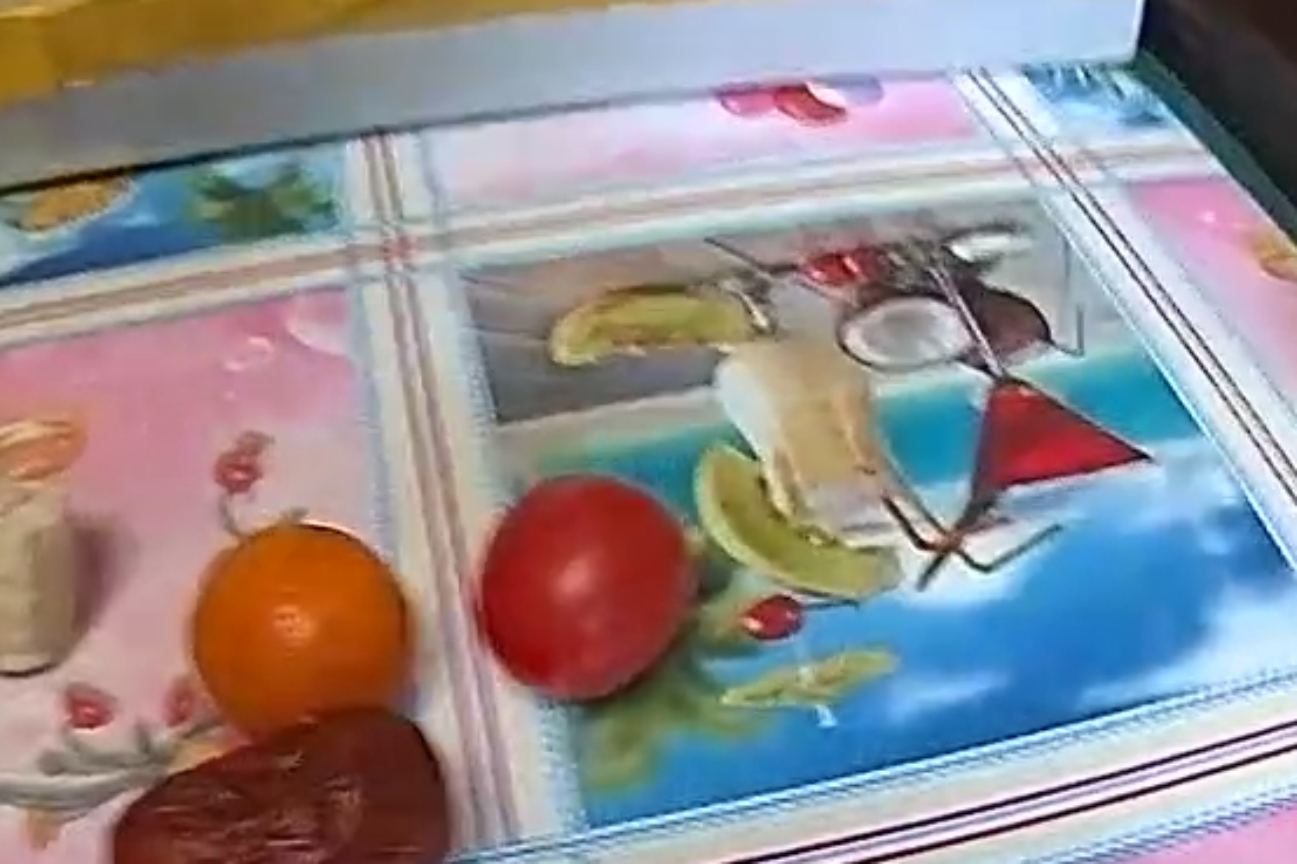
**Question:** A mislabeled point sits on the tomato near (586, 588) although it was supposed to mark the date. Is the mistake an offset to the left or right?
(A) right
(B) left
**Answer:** A

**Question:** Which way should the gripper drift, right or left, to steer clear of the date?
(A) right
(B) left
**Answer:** A

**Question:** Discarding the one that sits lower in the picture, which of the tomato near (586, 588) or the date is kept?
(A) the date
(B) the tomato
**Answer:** B

